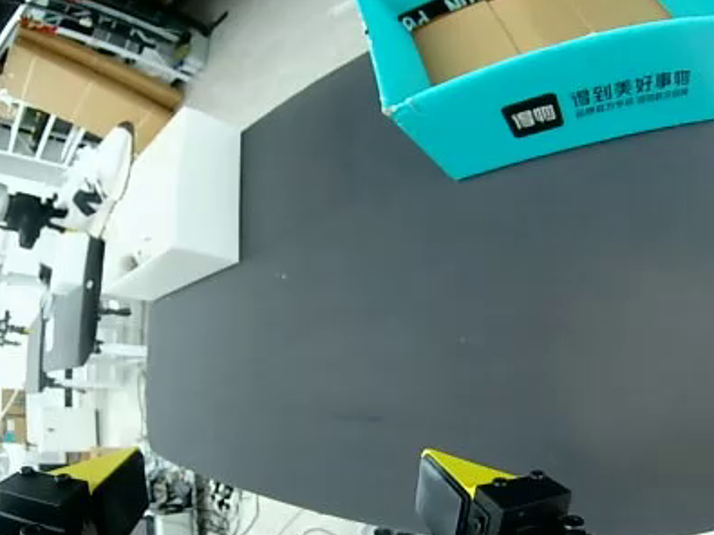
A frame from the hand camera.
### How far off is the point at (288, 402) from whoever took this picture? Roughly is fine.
~53 cm

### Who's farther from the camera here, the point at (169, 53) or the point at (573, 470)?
the point at (169, 53)

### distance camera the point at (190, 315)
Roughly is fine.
~73 cm

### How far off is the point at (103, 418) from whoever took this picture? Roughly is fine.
~290 cm

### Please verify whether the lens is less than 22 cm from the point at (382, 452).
nope

